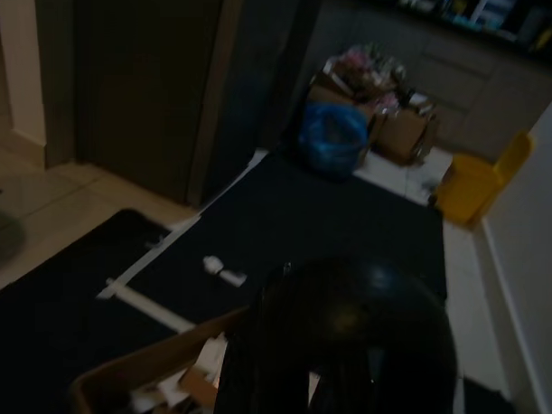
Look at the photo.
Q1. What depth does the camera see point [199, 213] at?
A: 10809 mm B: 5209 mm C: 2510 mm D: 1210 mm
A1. D

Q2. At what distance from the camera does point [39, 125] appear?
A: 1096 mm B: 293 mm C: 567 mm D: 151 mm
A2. A

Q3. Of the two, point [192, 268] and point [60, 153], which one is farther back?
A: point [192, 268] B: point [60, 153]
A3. B

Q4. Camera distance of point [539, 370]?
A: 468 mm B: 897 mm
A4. B

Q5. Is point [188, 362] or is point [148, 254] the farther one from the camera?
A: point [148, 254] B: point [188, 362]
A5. A

